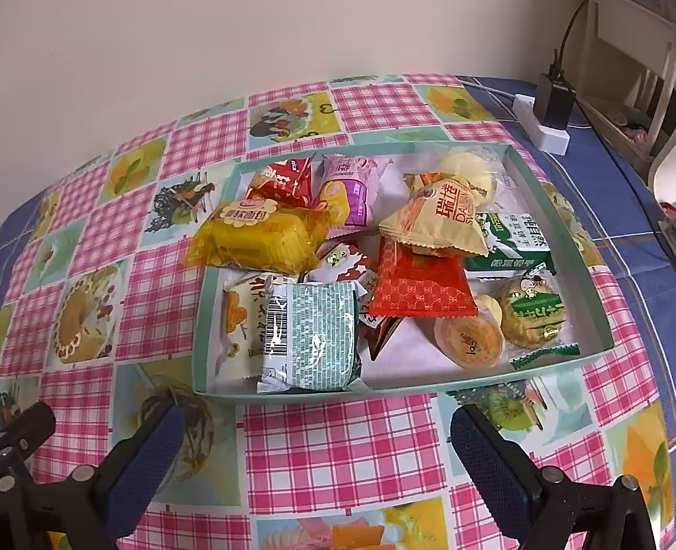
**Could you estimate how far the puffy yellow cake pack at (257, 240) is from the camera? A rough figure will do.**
around 206 mm

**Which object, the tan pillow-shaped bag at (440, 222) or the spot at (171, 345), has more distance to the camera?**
the spot at (171, 345)

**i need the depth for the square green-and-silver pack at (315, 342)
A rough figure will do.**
around 173 mm

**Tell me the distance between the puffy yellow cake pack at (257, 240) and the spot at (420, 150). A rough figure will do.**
around 193 mm

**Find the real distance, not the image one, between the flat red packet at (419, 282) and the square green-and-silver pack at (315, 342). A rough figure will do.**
around 70 mm

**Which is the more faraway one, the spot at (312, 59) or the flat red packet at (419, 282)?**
the spot at (312, 59)

